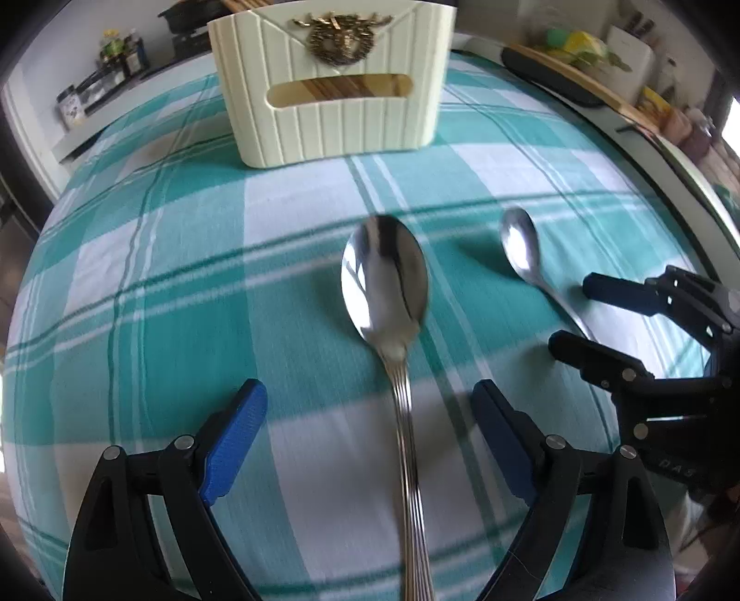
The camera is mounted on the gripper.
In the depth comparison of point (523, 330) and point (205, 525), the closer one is point (205, 525).
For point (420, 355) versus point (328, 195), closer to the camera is point (420, 355).
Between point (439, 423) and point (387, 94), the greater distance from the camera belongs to point (387, 94).
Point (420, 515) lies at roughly 0.09 m from the camera.
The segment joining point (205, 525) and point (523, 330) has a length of 0.15 m.
